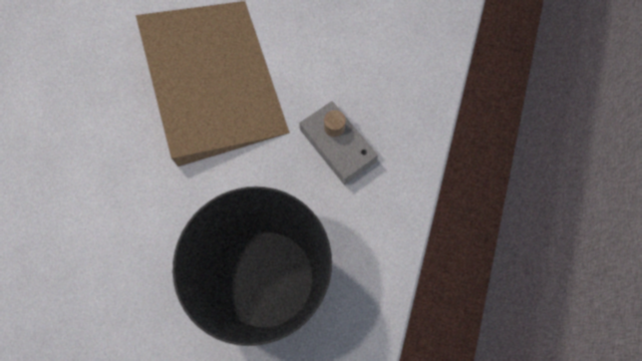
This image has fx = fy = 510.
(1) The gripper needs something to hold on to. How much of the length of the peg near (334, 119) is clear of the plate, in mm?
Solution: 15
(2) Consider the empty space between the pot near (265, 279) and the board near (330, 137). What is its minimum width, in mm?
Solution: 58
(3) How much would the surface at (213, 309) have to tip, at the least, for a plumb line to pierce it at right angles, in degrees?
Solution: 77
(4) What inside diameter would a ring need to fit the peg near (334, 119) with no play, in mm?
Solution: 18
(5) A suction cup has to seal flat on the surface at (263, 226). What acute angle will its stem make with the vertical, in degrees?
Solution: 76
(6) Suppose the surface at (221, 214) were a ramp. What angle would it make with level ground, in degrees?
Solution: 82
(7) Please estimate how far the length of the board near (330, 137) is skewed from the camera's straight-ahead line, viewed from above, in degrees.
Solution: 35
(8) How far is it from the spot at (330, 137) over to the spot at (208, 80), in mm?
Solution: 123
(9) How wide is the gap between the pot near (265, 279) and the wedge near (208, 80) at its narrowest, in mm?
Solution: 73
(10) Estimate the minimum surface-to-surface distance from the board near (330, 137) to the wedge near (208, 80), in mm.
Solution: 9
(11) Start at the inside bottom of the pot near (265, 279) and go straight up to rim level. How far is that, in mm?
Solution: 75
